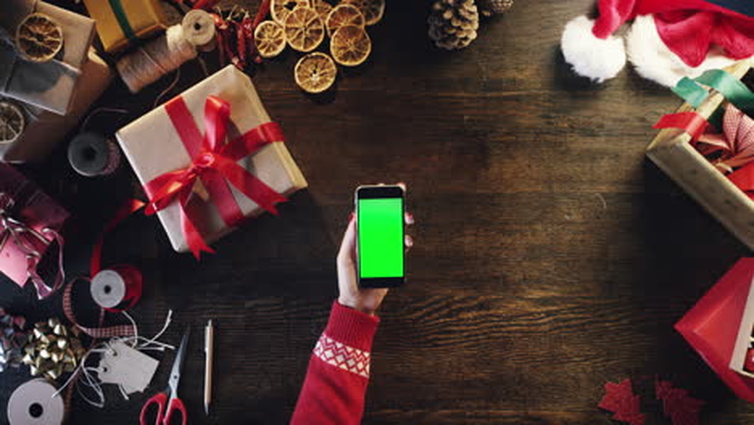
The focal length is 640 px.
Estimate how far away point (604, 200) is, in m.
1.006
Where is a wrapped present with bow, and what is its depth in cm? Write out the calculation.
Location: (210, 160)
Edge pixels: (168, 235), (253, 87)
Apparent size = sqrt((253 - 168)^2 + (235 - 87)^2) = 171 px
Physical size ≈ 24.4 cm
Distance = focal length * physical size / apparent size = 640 * 24.4 / 171 = 91.3 cm
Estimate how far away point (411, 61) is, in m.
1.021
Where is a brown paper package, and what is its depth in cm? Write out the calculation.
Location: (173, 153)
Edge pixels: (134, 168), (284, 144)
Apparent size = sqrt((284 - 134)^2 + (168 - 144)^2) = 152 px
Physical size ≈ 21.7 cm
Distance = focal length * physical size / apparent size = 640 * 21.7 / 152 = 91.4 cm
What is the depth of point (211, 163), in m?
0.884
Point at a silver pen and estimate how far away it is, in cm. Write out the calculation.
Location: (208, 364)
Edge pixels: (208, 414), (210, 321)
Apparent size = sqrt((210 - 208)^2 + (414 - 321)^2) = 93 px
Physical size ≈ 14.4 cm
Distance = focal length * physical size / apparent size = 640 * 14.4 / 93 = 99.1 cm
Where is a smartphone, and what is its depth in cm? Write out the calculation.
Location: (379, 235)
Edge pixels: (379, 185), (381, 287)
Apparent size = sqrt((381 - 379)^2 + (287 - 185)^2) = 102 px
Physical size ≈ 13.5 cm
Distance = focal length * physical size / apparent size = 640 * 13.5 / 102 = 84.7 cm
